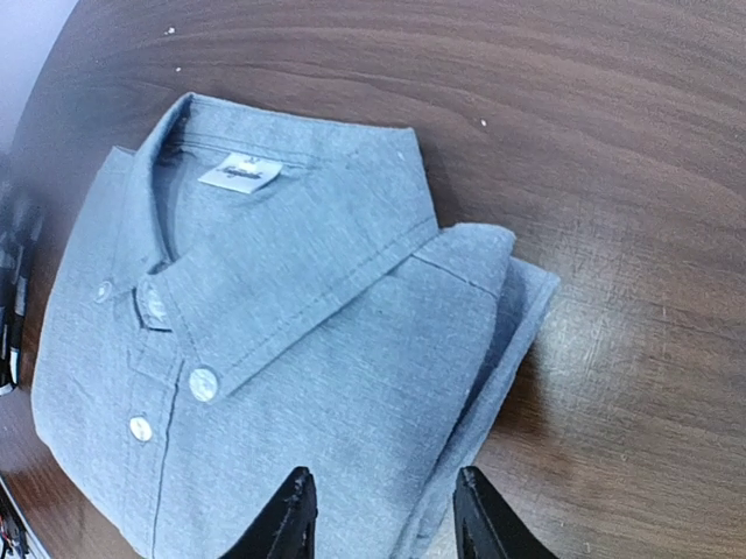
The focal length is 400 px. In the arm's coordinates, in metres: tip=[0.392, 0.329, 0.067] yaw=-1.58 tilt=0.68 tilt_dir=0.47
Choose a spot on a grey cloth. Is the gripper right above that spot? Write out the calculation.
Grey cloth: at (237, 338)
Where the gripper would land: (412, 463)
Offset right in the image ≈ -0.058 m
Offset up in the image ≈ 0.040 m
Image right, in the arm's axes = (cos(yaw), sin(yaw)) = (cos(-1.58), sin(-1.58)) = (-0.009, -1.000)
Image up, in the arm's axes = (-sin(yaw), cos(yaw)) = (1.000, -0.009)
Move = offset right × image right + offset up × image up = -0.058 × (-0.009, -1.000) + 0.040 × (1.000, -0.009) = (0.041, 0.058) m
New position = tip + move = (0.392, 0.329) + (0.041, 0.058) = (0.433, 0.387) m
Length of the move = √(0.041² + 0.058²) = 0.071 m
Lined up (within 0.02 m)? 0.071 ≥ 0.02, so no
